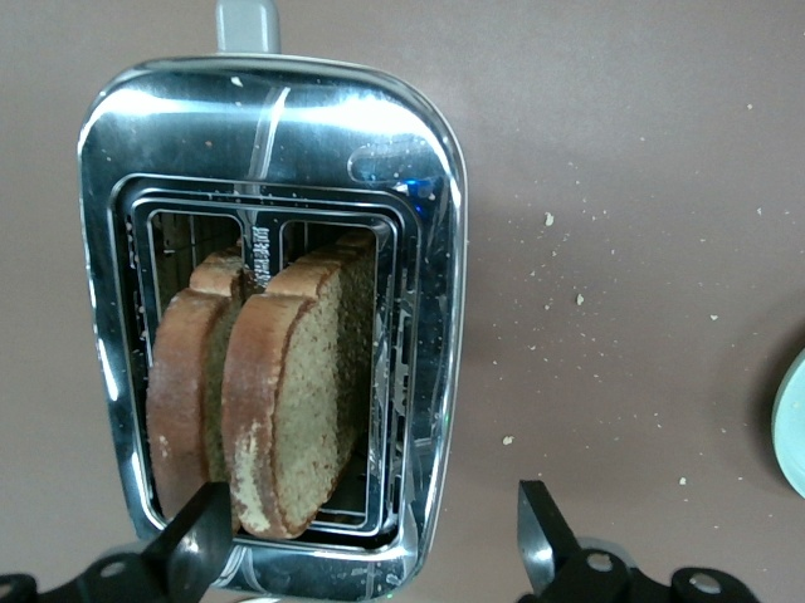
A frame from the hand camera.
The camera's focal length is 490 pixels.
Q: Which way, left or right, is the correct direction to pan the camera to centre the toaster?
A: left
Q: Would tapping the toaster from the left move it closer to the middle of the image?
A: yes
